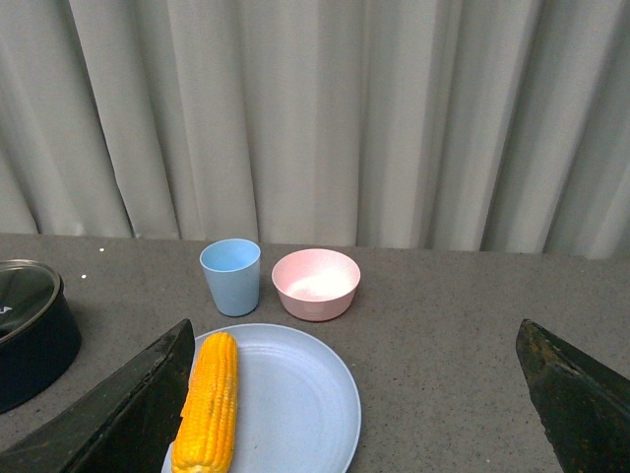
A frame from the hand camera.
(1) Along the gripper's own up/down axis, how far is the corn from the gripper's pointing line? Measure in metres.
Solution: 0.233 down
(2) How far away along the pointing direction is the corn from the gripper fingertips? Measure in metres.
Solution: 0.119
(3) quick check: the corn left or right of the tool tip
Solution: left
